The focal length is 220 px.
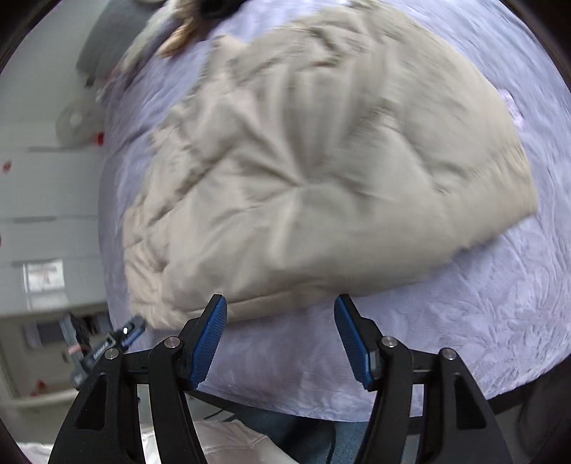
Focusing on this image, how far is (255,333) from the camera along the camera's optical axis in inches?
8.44

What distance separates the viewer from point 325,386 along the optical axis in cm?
16.0

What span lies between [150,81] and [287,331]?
972mm

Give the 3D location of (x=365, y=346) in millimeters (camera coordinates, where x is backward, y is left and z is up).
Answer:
(-70, -31, -39)

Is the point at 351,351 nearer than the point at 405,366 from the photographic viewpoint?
No

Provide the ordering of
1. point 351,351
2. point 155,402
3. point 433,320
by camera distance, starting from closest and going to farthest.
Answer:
1. point 155,402
2. point 351,351
3. point 433,320

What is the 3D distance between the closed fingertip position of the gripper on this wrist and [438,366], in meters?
0.094

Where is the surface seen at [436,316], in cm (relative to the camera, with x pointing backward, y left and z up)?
(-11.4, -10.6, -5.1)

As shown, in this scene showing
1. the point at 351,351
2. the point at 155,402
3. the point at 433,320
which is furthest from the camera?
the point at 433,320

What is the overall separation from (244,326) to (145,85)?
38.72 inches

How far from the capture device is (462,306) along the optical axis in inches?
4.08

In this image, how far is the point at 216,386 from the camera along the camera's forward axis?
0.248 meters

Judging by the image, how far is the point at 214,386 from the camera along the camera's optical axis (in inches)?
9.92

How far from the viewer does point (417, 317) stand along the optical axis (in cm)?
12.4

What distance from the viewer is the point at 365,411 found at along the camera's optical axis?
133mm

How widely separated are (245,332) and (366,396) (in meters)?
0.143

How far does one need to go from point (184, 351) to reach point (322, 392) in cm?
15.1

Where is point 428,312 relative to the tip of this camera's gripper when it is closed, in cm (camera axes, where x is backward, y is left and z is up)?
(1.0, -10.1, -1.2)

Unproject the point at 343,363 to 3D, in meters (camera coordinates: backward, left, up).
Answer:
(-0.155, -0.052, -0.100)

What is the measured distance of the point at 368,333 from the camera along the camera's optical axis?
7.7cm

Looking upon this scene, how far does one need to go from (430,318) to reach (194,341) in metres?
0.143

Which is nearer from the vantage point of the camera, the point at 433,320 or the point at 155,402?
the point at 155,402

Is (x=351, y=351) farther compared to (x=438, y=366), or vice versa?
(x=351, y=351)

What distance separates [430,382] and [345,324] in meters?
0.047

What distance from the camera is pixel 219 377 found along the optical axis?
0.248 metres

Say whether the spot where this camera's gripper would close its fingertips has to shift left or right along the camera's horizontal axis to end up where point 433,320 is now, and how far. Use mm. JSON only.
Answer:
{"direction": "right", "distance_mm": 103}
